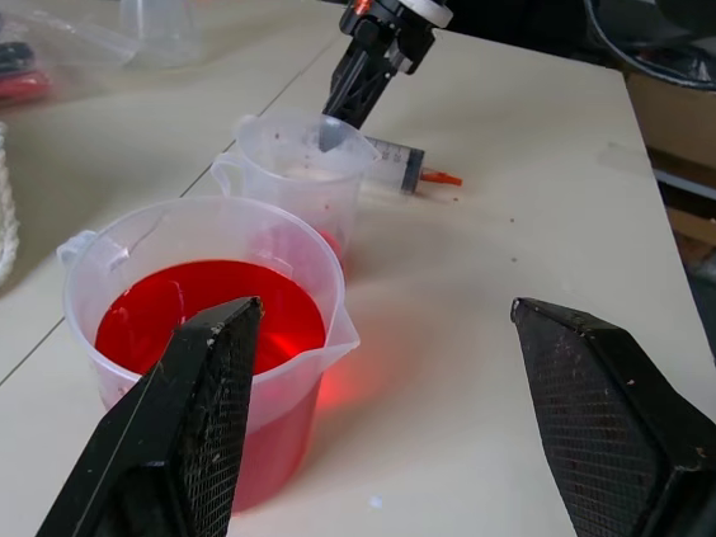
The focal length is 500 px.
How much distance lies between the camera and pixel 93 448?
0.059 metres

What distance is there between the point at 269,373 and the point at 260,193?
0.148m

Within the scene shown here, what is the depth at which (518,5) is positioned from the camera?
92.5 cm

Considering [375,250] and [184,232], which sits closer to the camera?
[184,232]

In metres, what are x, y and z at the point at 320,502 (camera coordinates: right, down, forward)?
(-0.017, 0.107, 0.225)

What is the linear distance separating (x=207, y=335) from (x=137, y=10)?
0.527 metres

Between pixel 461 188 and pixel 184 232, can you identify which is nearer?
pixel 184 232

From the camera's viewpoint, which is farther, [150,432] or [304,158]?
[304,158]

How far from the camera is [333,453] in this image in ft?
0.798

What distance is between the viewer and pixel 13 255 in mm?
286

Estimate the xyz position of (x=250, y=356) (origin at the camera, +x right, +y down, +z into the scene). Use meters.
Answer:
(-0.021, 0.017, 0.095)

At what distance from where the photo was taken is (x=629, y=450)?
0.064m

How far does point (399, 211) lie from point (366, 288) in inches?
3.61

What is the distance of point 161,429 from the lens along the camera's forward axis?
60 millimetres

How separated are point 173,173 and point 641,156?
48.0cm

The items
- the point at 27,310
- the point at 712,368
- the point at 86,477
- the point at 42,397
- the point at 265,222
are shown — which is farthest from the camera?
the point at 712,368

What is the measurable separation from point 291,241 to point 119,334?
7.8 centimetres

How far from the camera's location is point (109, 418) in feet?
0.203

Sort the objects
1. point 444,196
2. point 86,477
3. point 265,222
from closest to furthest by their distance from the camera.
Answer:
1. point 86,477
2. point 265,222
3. point 444,196

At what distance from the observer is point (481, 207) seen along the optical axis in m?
0.418

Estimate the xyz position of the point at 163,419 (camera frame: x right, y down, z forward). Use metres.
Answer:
(-0.024, 0.019, 0.061)

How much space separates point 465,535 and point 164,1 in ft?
1.751

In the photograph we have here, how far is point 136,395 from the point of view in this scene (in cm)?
6.4
